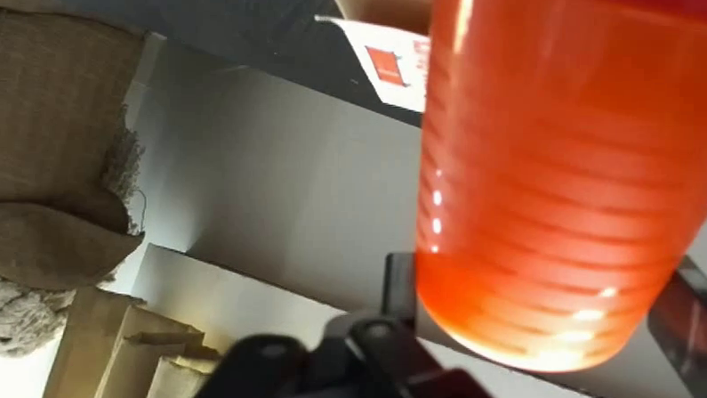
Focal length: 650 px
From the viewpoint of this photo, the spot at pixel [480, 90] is 10.8 cm away.
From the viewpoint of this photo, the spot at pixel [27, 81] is 104.0 cm away.
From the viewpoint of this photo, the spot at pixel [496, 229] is 11.8 cm away.
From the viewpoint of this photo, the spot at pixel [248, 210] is 119.2 cm away.
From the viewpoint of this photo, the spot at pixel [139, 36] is 116.3 cm away.
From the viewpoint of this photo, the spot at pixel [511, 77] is 10.2 cm away.
